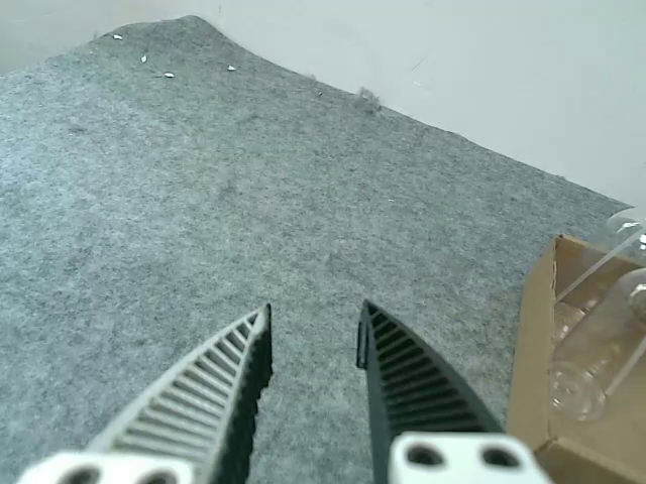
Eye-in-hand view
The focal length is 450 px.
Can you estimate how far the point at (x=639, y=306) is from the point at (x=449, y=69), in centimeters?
Approximately 33.6 cm.

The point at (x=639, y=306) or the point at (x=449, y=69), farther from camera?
I think the point at (x=449, y=69).

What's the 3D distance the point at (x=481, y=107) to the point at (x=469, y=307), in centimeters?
Roughly 28.9 cm.

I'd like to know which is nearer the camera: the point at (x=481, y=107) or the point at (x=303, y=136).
The point at (x=303, y=136), it seems.

